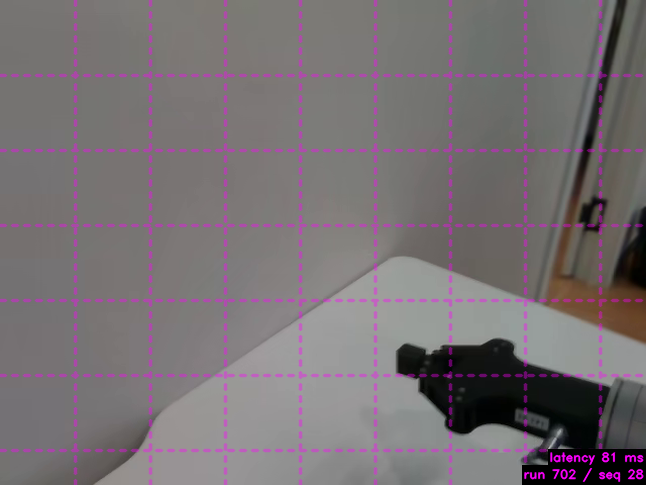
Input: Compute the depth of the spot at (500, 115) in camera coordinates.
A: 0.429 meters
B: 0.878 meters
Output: B
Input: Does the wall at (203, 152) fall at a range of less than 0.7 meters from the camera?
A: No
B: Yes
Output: B
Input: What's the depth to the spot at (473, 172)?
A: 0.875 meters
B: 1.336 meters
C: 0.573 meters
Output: A
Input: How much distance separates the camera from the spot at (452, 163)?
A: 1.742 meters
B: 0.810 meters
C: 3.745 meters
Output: B
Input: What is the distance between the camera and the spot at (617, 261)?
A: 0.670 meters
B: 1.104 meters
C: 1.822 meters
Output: C
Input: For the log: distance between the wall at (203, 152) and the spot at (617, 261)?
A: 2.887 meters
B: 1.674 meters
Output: B
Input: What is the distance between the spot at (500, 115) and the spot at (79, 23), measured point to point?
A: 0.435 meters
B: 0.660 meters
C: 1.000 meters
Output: B
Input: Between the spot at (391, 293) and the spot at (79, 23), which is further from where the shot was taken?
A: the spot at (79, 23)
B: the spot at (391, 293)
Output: B
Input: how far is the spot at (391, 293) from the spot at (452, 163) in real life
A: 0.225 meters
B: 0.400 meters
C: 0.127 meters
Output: A
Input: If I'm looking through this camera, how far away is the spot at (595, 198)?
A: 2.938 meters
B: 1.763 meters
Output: B
